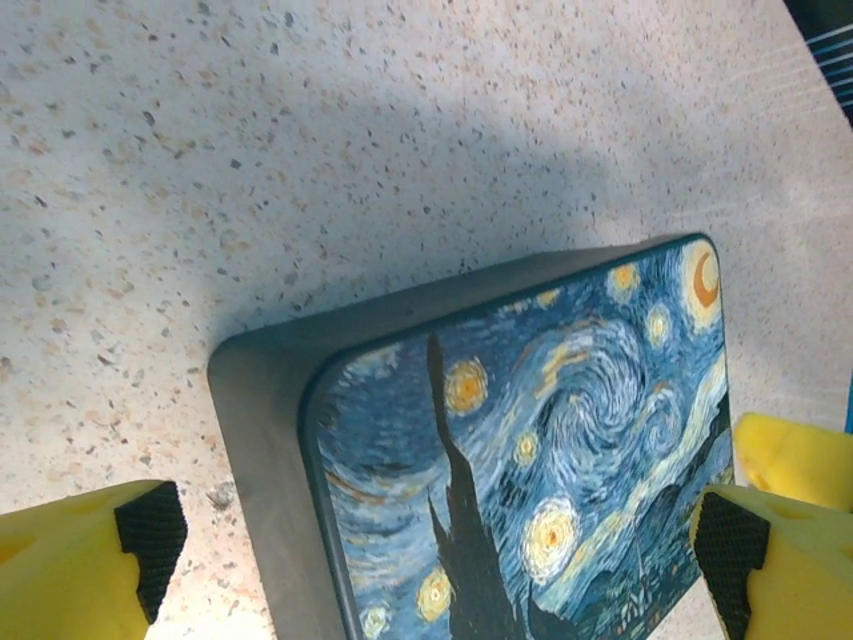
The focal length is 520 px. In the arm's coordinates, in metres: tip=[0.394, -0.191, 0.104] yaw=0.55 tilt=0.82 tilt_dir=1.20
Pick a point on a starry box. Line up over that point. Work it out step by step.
Starry box: pixel (477, 454)
Going straight down, the gripper lands at: (379, 484)
Error right in the image ≈ 0.026 m
Error up in the image ≈ 0.003 m
Image right, in the arm's axes = (cos(yaw), sin(yaw)) = (cos(0.55), sin(0.55)) = (0.853, 0.523)
Image up, in the arm's axes = (-sin(yaw), cos(yaw)) = (-0.523, 0.853)
Move = error right × image right + error up × image up = 0.026 × (0.853, 0.523) + 0.003 × (-0.523, 0.853) = (0.021, 0.016) m
Goal = tip + move = (0.394, -0.191) + (0.021, 0.016) = (0.415, -0.175) m
Length of the move = √(0.021² + 0.016²) = 0.026 m
Lined up before the move (within 0.02 m)? 0.026 ≥ 0.02, so no
